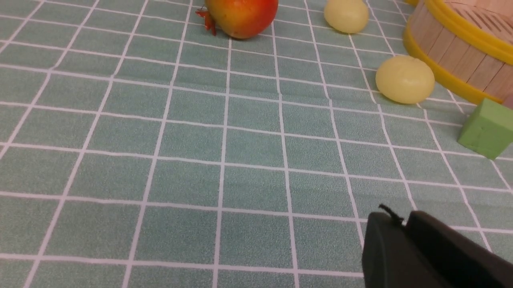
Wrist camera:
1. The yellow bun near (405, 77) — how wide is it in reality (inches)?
Close to 2.1 in.
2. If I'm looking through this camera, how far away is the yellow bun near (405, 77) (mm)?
It's roughly 333 mm from the lens.
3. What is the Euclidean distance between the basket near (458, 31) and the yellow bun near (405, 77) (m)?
Approximately 0.085 m.
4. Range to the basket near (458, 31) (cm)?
I'd estimate 35.8 cm.
